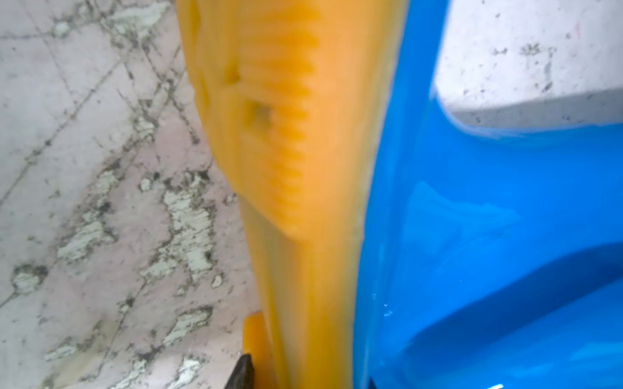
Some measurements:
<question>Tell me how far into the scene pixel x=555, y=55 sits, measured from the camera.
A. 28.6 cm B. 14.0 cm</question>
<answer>B</answer>
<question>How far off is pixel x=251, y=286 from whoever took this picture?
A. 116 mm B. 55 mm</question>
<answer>A</answer>
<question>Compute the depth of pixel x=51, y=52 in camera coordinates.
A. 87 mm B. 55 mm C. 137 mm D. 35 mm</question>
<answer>A</answer>
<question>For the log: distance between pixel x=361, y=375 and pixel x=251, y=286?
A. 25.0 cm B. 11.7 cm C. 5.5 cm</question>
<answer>C</answer>
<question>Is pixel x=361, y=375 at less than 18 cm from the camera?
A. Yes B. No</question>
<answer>A</answer>
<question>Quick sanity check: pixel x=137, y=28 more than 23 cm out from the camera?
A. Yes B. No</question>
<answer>B</answer>
